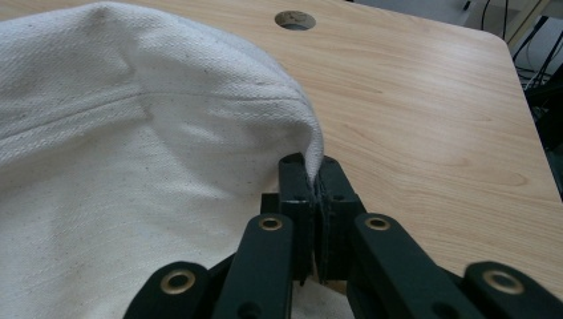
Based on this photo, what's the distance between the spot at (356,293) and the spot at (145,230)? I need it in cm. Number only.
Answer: 13.0
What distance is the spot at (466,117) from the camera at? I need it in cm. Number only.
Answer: 25.6
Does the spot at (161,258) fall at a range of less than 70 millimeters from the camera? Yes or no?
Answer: no
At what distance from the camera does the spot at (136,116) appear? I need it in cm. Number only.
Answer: 14.9
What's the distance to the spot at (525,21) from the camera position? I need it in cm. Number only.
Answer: 111.2
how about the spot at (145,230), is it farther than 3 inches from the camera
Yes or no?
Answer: yes
